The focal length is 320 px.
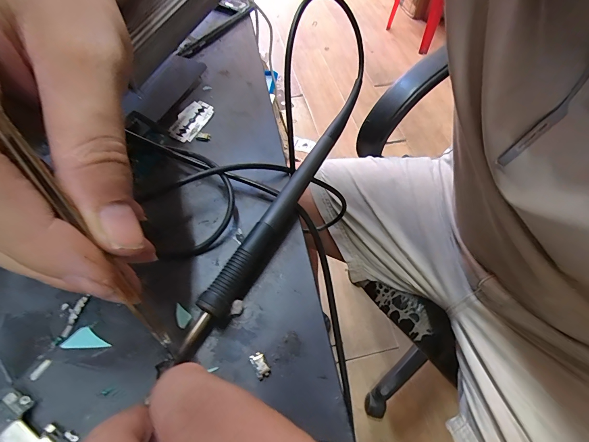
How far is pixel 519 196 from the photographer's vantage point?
21.7 centimetres

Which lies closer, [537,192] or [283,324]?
[283,324]

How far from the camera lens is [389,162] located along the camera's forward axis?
0.501m

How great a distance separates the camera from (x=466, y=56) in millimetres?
224

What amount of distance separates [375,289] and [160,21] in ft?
1.550

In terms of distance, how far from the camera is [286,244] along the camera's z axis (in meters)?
0.190

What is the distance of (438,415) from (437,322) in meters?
0.474

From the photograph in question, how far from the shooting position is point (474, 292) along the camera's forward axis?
38.3cm

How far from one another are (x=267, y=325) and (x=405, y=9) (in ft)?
7.626

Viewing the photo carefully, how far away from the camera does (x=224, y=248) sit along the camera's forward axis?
0.611ft

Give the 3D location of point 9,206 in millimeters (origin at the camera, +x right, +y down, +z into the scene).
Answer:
(-76, -4, 84)

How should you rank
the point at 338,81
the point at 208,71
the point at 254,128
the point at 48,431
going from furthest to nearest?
the point at 338,81 > the point at 208,71 > the point at 254,128 > the point at 48,431

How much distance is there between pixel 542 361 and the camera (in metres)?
0.333

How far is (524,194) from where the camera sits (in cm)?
21.3

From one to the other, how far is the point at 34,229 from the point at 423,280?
1.467 ft

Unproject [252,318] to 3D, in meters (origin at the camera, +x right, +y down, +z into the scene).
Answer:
(-0.022, 0.051, 0.164)

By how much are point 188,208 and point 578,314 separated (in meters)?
0.338

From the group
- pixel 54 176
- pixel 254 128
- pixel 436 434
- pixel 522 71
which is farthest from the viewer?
pixel 436 434

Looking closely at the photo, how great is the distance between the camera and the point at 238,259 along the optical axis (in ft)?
0.548

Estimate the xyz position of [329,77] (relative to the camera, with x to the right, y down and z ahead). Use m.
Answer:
(0.178, -0.733, 1.610)

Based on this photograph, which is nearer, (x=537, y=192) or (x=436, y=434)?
(x=537, y=192)

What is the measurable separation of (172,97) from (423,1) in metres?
2.331

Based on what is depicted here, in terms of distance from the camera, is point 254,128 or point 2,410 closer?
point 2,410
